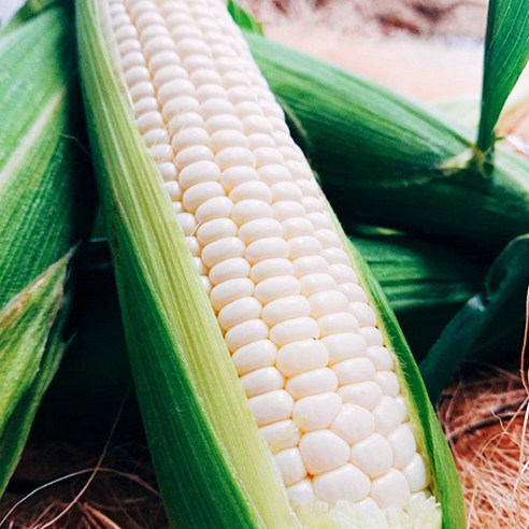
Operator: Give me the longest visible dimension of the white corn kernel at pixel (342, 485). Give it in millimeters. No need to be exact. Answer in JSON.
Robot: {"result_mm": 11}
